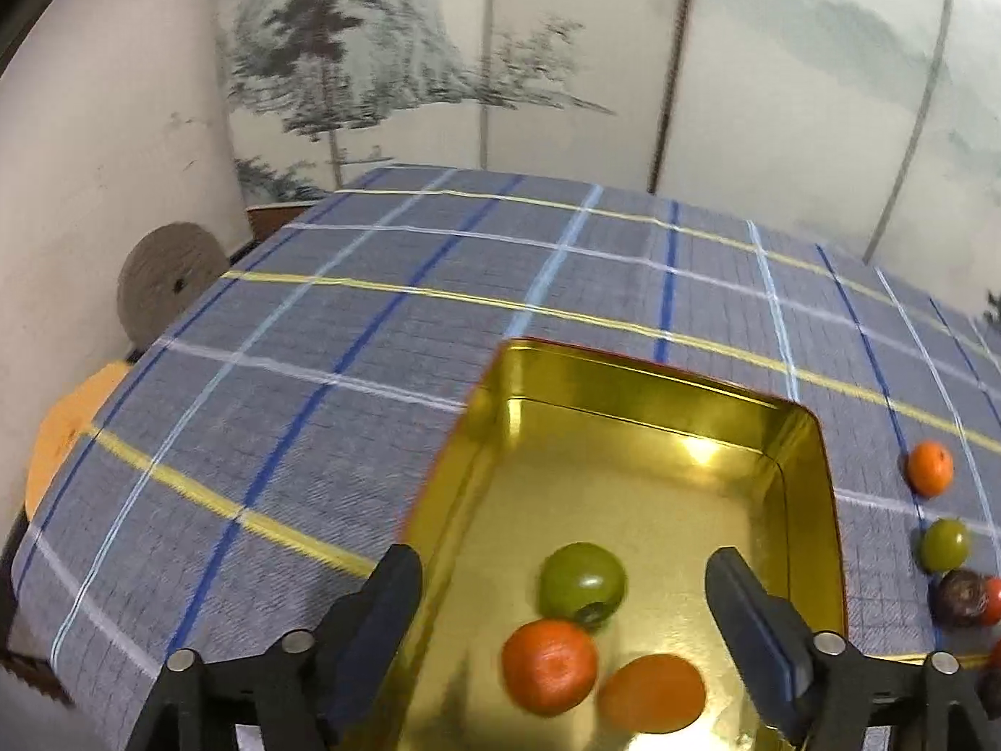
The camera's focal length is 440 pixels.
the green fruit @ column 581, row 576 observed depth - 0.16 meters
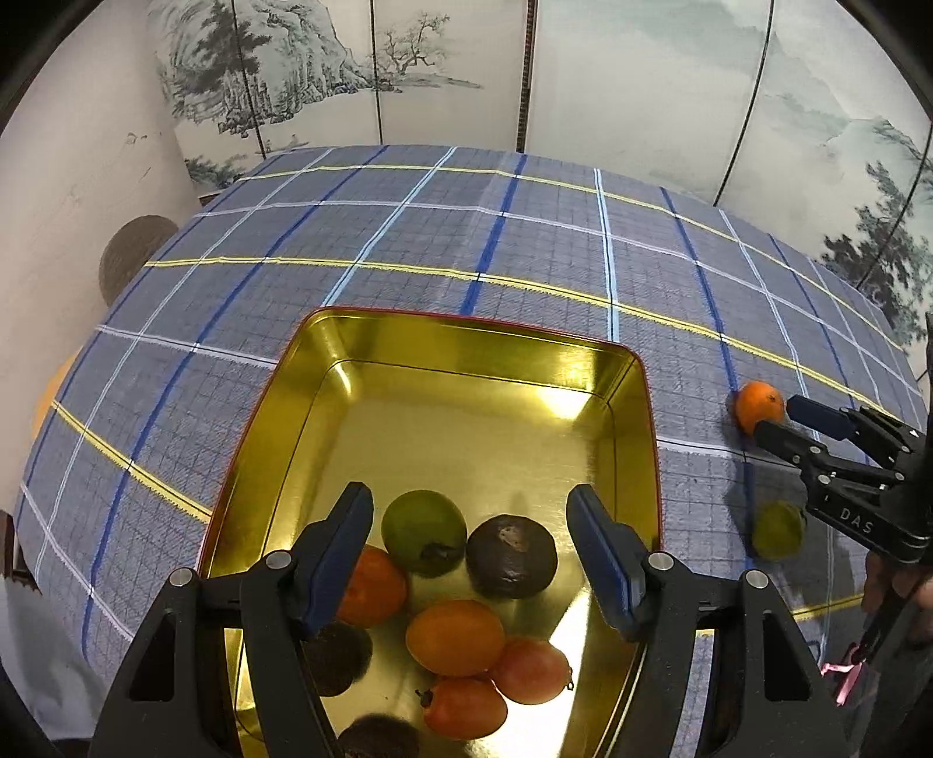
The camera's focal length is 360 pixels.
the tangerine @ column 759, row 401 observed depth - 0.17 meters
